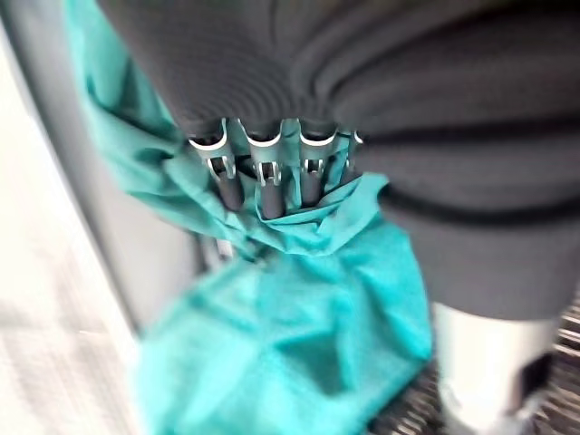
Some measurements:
Question: Which is nearer to the camera, would you say: the spot at (449,384) or the spot at (542,178)? Answer in a sentence.
Answer: Checking the spot at (449,384) against the spot at (542,178), the one with less depth is the spot at (542,178).

Question: Which is nearer to the camera, would you say: the spot at (223,206) or the spot at (407,226)? Answer in a sentence.
Answer: Checking the spot at (223,206) against the spot at (407,226), the one with less depth is the spot at (407,226).

Question: Which is nearer to the camera, would you say: the spot at (302,157) or the spot at (274,44)? Answer in a sentence.
Answer: Checking the spot at (302,157) against the spot at (274,44), the one with less depth is the spot at (274,44).

Question: How far would I have to move to get from the spot at (542,178) to the spot at (302,157) in a straight line? No need to be exact. Answer in a sentence.
Answer: The spot at (302,157) lies at a distance from the spot at (542,178) of about 3 in.

Question: How far away does the spot at (457,360) sit from the point where this was shot? No need to be exact. Tell me briefly.
Answer: The spot at (457,360) is at a depth of 3 in.

Question: What's the as-the-crow-flies distance from the spot at (457,360) to the spot at (274,44)? No need to be exact. Answer in a sentence.
Answer: The spot at (274,44) lies at a distance from the spot at (457,360) of about 4 in.

Question: how far between the spot at (223,206) and the spot at (407,226)
No need to be exact. Answer in a sentence.
Answer: As the crow flies, the spot at (223,206) to the spot at (407,226) is 4 in.

